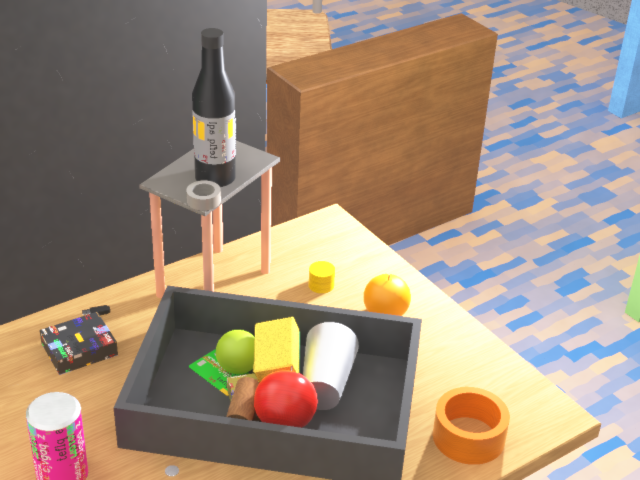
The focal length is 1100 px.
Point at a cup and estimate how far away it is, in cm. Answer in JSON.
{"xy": [329, 361], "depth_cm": 152.0}
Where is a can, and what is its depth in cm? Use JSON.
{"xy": [57, 437], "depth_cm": 134.3}
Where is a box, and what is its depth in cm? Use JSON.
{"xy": [78, 343], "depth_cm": 159.5}
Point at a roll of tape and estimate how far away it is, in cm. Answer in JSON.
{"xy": [203, 200], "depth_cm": 154.4}
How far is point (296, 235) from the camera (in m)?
1.878
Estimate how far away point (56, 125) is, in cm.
184.2
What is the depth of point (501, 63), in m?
4.027
